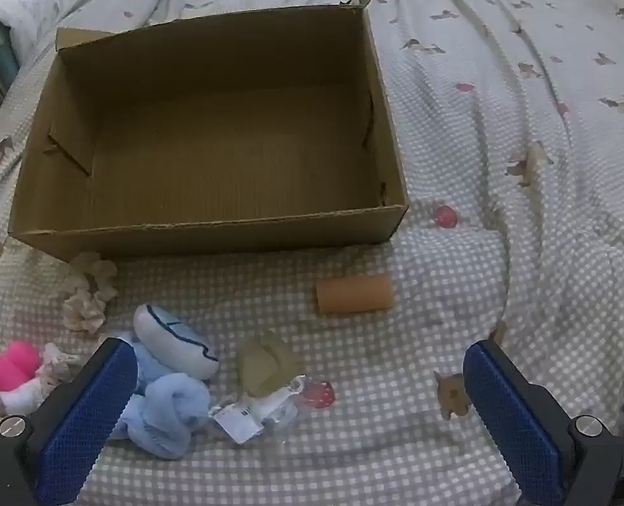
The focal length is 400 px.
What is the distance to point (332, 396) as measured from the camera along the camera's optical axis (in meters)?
0.23

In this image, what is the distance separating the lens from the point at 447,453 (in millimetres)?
200

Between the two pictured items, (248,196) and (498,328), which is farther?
(248,196)

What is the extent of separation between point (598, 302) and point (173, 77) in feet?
1.36

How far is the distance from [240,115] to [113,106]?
0.477 ft

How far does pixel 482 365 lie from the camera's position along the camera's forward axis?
9.6 cm

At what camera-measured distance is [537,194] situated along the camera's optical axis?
0.958ft

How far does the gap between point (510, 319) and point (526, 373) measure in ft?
0.13

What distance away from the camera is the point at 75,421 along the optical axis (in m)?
0.07

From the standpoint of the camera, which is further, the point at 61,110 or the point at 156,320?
the point at 61,110

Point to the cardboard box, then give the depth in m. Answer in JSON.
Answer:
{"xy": [210, 230], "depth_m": 0.239}

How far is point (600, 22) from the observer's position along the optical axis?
2.007 feet

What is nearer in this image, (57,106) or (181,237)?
(181,237)

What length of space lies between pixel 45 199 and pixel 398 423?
31.3 cm

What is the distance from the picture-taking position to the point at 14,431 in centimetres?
5.9

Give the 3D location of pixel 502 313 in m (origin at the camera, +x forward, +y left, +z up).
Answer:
(0.243, -0.129, -0.042)

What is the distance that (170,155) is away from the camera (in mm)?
352

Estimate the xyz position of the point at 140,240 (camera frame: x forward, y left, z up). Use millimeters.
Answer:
(250, 116, 7)
